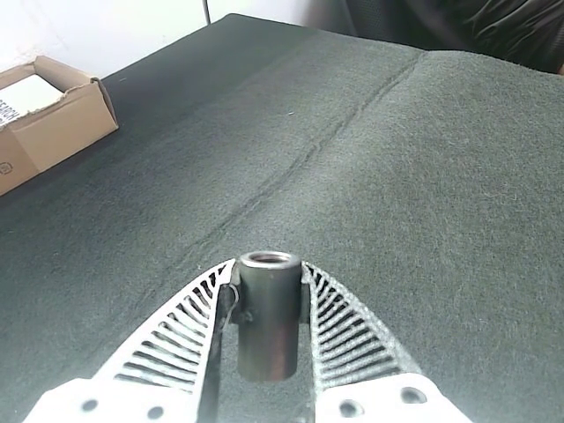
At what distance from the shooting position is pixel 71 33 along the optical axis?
17.65 inches

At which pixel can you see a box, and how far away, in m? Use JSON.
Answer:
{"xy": [54, 123], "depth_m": 0.362}

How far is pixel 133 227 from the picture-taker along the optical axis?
303 millimetres

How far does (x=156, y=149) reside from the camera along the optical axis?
373mm

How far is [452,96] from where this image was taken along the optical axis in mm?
365

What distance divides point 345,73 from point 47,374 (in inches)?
14.41

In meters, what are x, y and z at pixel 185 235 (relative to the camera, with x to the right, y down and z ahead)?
(-0.067, 0.022, 0.290)

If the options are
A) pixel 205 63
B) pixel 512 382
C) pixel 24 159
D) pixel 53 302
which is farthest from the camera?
pixel 205 63

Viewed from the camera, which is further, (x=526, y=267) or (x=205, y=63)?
(x=205, y=63)

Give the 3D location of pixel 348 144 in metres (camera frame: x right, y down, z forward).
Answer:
(0.060, -0.051, 0.337)

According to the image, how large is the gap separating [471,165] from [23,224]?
0.351 metres

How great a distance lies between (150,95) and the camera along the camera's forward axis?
452 mm

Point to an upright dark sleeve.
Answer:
(269, 325)

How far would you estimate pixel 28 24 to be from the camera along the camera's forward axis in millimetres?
412

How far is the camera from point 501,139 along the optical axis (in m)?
0.317

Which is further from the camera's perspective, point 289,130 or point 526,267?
point 289,130

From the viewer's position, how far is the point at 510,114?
0.338 metres

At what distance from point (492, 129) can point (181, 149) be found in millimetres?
266
